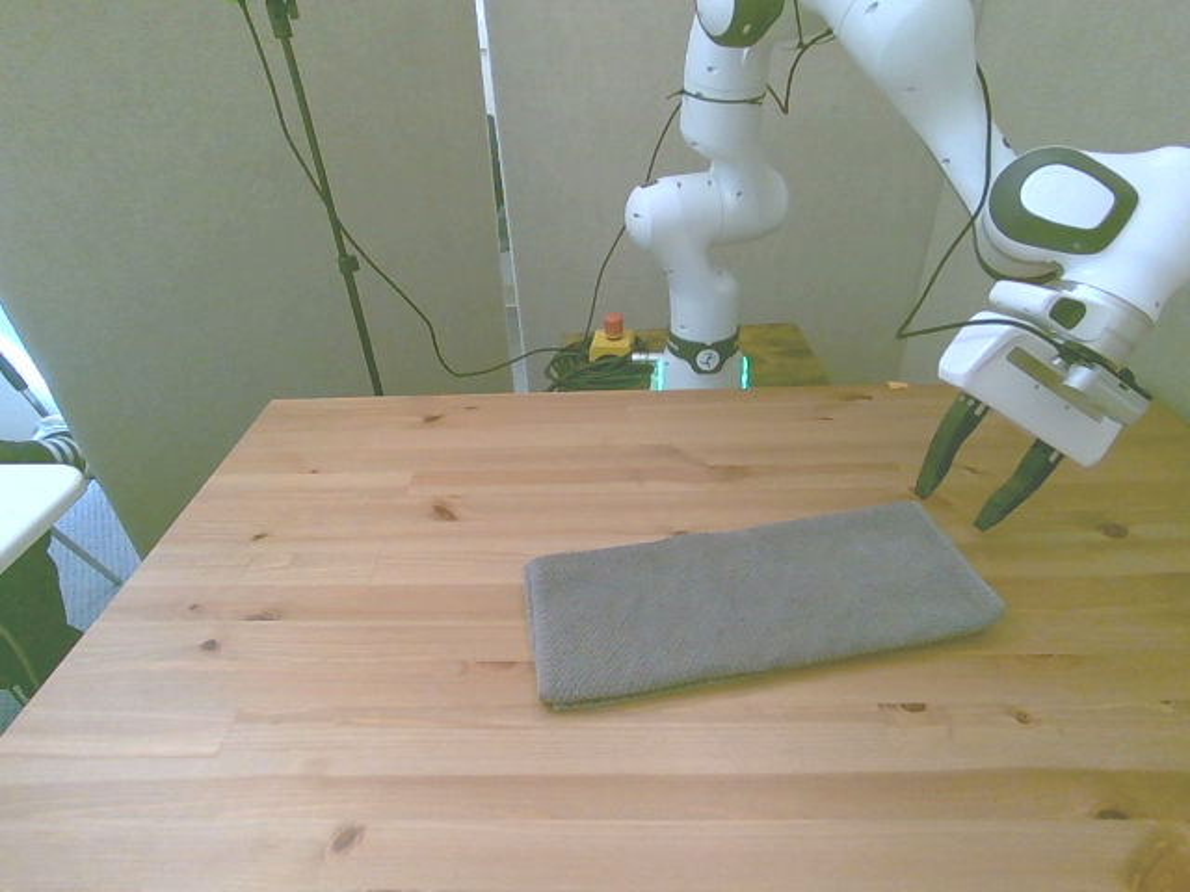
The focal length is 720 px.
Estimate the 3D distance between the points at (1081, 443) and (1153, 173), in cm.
23.3
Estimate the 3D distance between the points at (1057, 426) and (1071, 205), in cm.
19.1
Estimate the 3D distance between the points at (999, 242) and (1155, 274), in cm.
12.0
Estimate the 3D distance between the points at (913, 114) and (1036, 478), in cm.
38.7
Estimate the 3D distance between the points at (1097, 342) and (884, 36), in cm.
34.2
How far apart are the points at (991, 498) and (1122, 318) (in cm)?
19.5
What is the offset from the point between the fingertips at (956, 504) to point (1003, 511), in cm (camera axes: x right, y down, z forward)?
4.4, 0.7, 0.0
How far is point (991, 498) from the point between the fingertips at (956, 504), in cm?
4.5
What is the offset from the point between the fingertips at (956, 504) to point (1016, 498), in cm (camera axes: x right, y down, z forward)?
5.5, -0.5, -0.2
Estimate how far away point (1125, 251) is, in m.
0.59
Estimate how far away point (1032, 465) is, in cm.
67.6
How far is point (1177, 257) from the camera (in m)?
0.58
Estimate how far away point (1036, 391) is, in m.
0.63
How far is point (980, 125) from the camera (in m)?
0.73
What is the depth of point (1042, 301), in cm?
58.7
